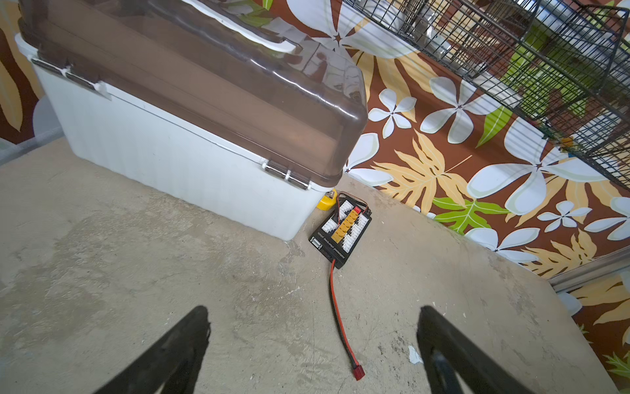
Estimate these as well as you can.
1. Estimate the straight-line distance from the gripper tips to the black connector board seen at (335,251). Reply in plain English.
The distance separating the black connector board seen at (335,251) from the fingertips is 0.266 metres.
2. In the wrist view, how should the gripper be shifted to sit in line with the brown lid seen at (272,92)? Reply in plain English.
Centering the claw on the brown lid seen at (272,92) means moving it 0.034 metres left and 0.076 metres up.
3. How much space is there between your fingertips and the red plug seen at (357,371)? Reply in plain English.
The distance separating the red plug seen at (357,371) from the fingertips is 0.233 metres.
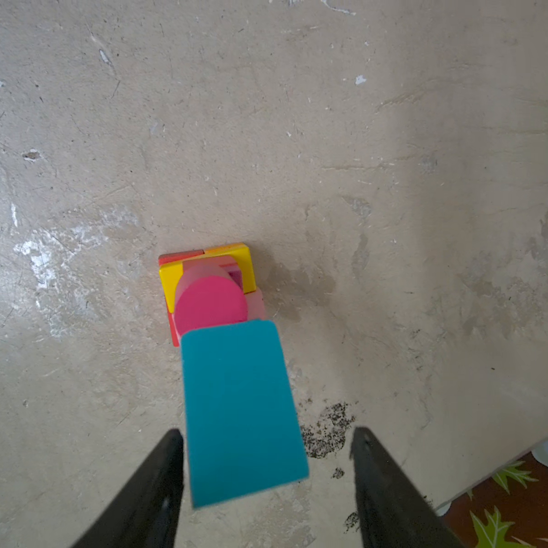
4. Estimate the straight-line distance from the gripper tips to the teal block seen at (245,444). Reply in plain English.
The distance separating the teal block seen at (245,444) from the fingertips is 0.017 metres.
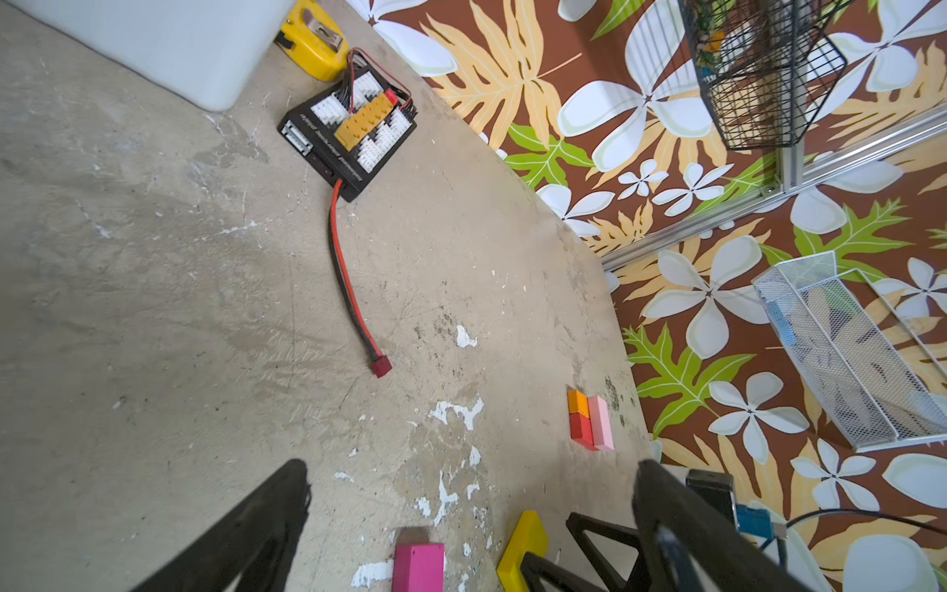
5. Estimate the straight-line distance from the gripper tips to the yellow block seen at (528,539). Reply in plain English.
The distance separating the yellow block seen at (528,539) from the fingertips is 0.240 metres.
